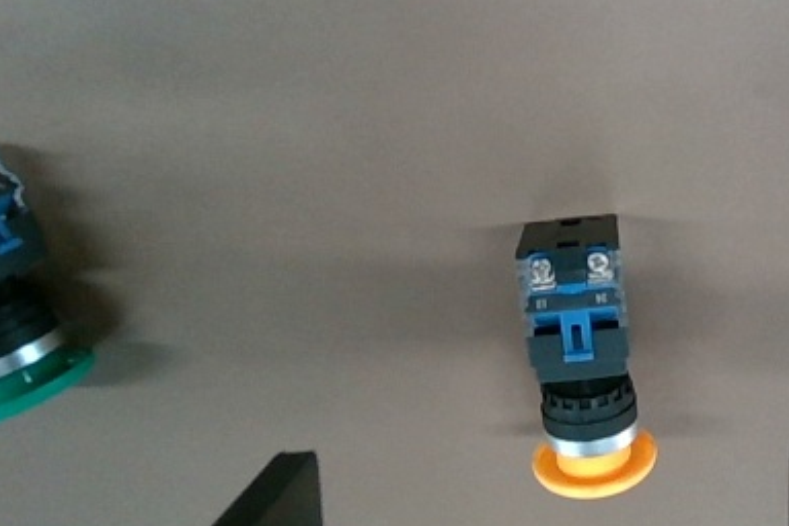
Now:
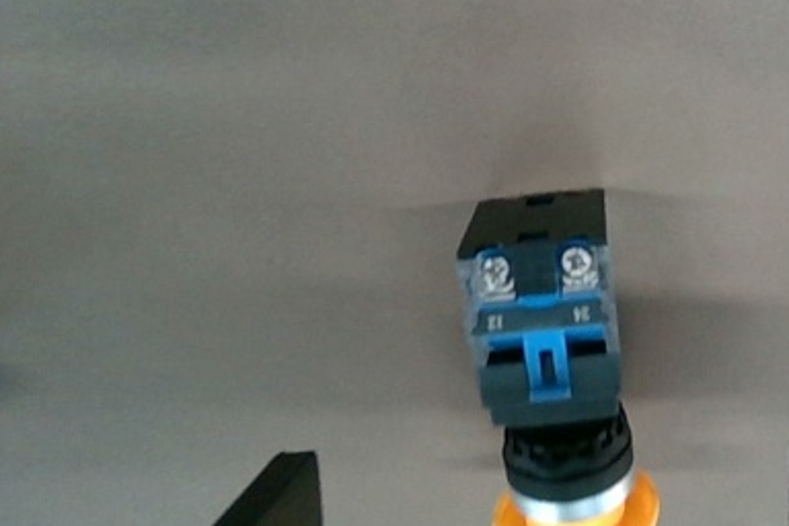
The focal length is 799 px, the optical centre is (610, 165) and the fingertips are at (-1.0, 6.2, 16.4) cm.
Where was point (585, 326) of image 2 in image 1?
[604, 307]
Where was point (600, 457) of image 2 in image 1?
[614, 407]
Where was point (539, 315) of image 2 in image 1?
[571, 299]
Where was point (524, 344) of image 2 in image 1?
[561, 320]
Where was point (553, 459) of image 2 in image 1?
[579, 408]
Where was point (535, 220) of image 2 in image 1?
[568, 234]
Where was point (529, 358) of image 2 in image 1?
[564, 330]
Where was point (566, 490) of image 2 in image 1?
[587, 431]
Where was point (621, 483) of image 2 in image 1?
[629, 429]
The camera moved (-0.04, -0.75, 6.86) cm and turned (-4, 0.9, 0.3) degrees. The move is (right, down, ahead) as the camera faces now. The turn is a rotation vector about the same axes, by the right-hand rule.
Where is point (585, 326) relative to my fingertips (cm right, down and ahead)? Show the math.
Match in image 1: (604, 307)
Lens distortion: small
Corrected for the turn = (604, 307) rotated by (4, -0.9, -0.3) degrees = (592, 250)
Parallax in y = 250 - 326 = -76 px
Pixels from centre = 250 - 165 = 85 px
Depth = (focal length * move down - pixels from centre * move ahead) / parallax = (799 * (-0.75) - 85 * 6.86) / (-76) = (-599.25 - 583.1) / (-76) = -1182.35 / (-76) = 15.6 cm
Right of the camera = (x - centre x) * depth / focal length = (585 - 610) * 15.6 / 799 = -0.5 cm
Down from the camera = (y - centre y) * depth / focal length = (326 - 165) * 15.6 / 799 = 3.1 cm
From the fingertips = (right, down, depth) - fingertips = (-0.5, 3.1, 15.6) - (-1.0, 6.2, 16.4) = (0.5, -3.1, -0.8) cm
Would the fingertips close on that exact spot? no
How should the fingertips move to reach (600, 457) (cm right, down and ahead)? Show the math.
Match in image 1: (614, 407)
Lens distortion: small
Corrected for the turn = (614, 407) rotated by (4, -0.9, -0.3) degrees = (603, 347)
Parallax in y = 347 - 457 = -110 px
Pixels from centre = 347 - 165 = 182 px
Depth = (focal length * move down - pixels from centre * move ahead) / parallax = (799 * (-0.75) - 182 * 6.86) / (-110) = (-599.25 - 1248.52) / (-110) = -1847.77 / (-110) = 16.8 cm
Right of the camera = (x - centre x) * depth / focal length = (600 - 610) * 16.8 / 799 = -0.2 cm
Down from the camera = (y - centre y) * depth / focal length = (457 - 165) * 16.8 / 799 = 6.1 cm
From the fingertips = (right, down, depth) - fingertips = (-0.2, 6.1, 16.8) - (-1.0, 6.2, 16.4) = (0.8, -0.1, 0.4) cm
Would the fingertips close on that exact spot? yes
